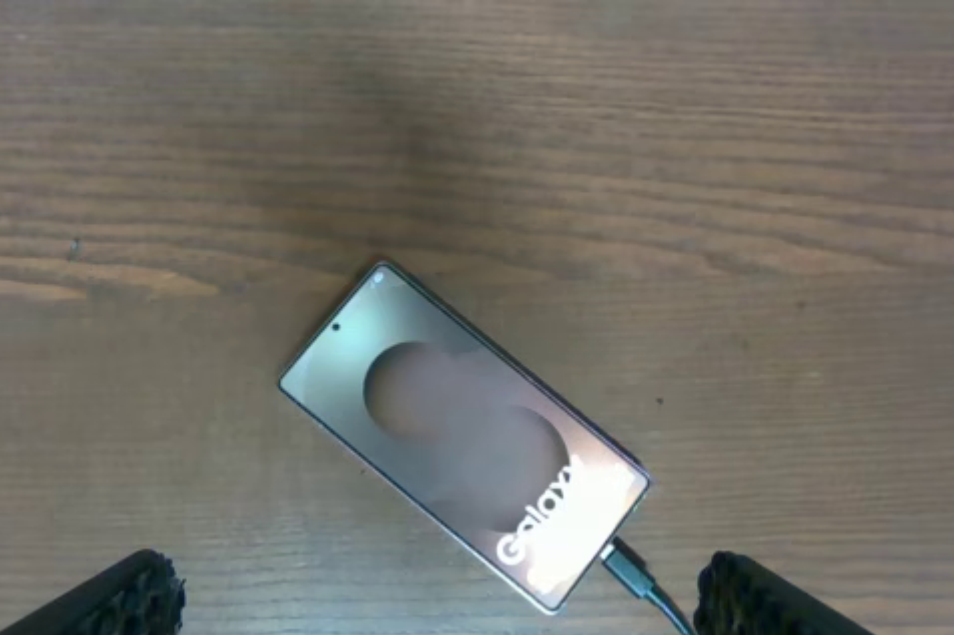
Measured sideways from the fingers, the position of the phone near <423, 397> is 0.009 metres left.
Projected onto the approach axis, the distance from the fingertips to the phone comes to 0.186 metres.
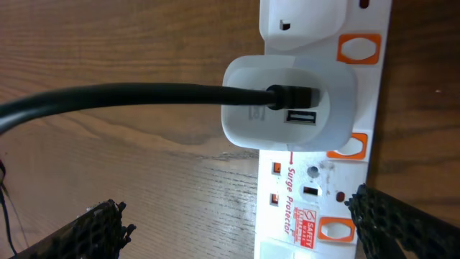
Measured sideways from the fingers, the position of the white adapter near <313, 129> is 0.040 metres right.
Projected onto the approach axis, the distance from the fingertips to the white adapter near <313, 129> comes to 0.027 metres.
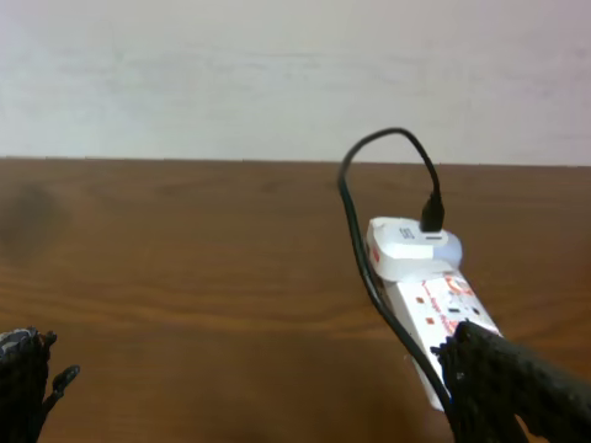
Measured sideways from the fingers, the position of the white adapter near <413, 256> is 0.141 metres right.
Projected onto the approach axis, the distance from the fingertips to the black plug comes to 0.232 metres.
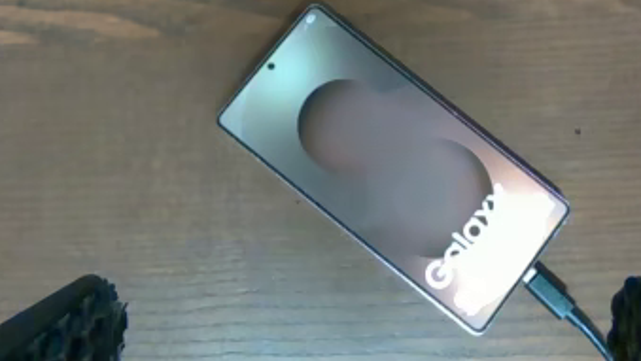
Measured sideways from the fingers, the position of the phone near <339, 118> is 0.015 metres left.
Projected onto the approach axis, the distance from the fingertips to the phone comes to 0.190 metres.
